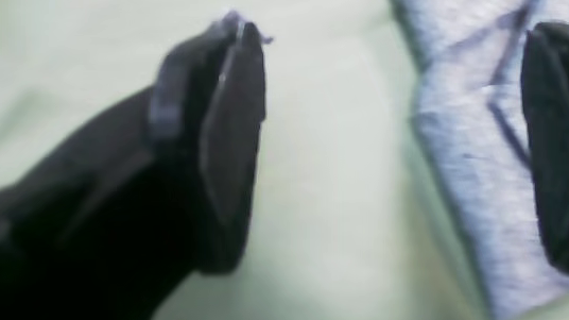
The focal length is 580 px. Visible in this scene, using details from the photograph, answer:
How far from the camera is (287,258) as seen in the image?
0.723 ft

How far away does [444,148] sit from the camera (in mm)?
222

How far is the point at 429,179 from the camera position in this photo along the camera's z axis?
22.9 cm

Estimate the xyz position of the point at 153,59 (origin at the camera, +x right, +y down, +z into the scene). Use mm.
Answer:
(-50, -41, 241)

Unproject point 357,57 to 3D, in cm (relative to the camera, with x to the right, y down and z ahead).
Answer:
(3.1, -4.3, 24.3)

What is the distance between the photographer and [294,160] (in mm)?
231

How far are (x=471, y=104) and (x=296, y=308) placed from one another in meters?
0.101

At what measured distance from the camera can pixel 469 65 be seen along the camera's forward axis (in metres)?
0.224

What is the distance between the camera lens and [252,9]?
248 mm

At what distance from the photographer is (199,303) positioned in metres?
0.215

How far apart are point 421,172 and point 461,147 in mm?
21

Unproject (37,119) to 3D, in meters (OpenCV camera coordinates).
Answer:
(-0.088, -0.016, 0.232)

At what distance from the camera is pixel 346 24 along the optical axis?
0.811ft

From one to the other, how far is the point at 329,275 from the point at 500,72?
0.343ft

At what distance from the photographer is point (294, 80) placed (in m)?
0.240

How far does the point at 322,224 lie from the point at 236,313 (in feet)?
0.140

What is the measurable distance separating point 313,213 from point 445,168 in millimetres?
54
